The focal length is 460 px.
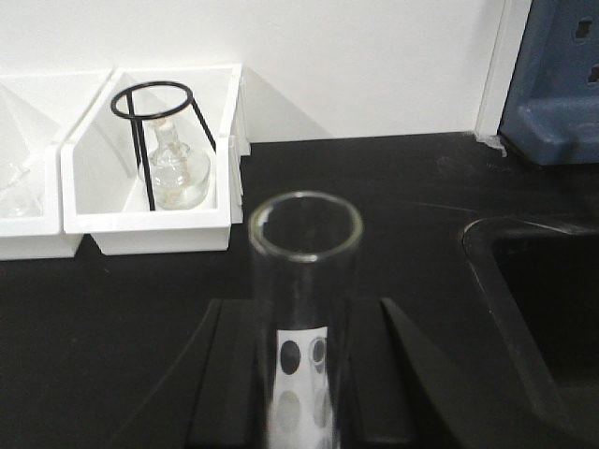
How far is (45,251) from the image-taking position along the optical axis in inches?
18.71

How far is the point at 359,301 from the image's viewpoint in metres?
0.11

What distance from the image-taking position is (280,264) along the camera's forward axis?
8.8cm

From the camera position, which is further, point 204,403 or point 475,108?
point 475,108

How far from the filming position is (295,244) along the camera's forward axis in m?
0.09

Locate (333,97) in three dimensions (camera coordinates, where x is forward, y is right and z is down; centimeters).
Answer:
(60.9, 4.7, -14.7)

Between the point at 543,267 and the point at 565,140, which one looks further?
the point at 565,140

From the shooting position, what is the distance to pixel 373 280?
1.454ft

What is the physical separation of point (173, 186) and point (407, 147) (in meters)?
0.31

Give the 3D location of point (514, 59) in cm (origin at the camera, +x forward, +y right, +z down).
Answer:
(56.8, 26.3, -18.2)

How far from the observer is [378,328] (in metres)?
0.10

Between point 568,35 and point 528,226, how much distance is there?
0.760ft

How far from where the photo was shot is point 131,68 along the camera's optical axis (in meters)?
0.58

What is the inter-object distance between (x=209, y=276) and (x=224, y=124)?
5.91 inches

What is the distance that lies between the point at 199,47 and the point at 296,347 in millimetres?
531

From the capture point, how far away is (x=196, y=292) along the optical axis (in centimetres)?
44.0

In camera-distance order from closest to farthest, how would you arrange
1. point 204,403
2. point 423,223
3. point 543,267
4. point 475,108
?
point 204,403 → point 543,267 → point 423,223 → point 475,108

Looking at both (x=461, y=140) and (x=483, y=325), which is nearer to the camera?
(x=483, y=325)

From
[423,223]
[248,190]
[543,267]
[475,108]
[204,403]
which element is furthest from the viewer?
[475,108]

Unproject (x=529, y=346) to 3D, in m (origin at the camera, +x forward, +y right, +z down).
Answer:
(0.383, 0.189, 0.113)

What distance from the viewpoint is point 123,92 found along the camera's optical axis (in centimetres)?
48.9

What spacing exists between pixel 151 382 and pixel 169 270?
0.392 feet

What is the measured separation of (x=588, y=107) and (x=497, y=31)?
14.9cm
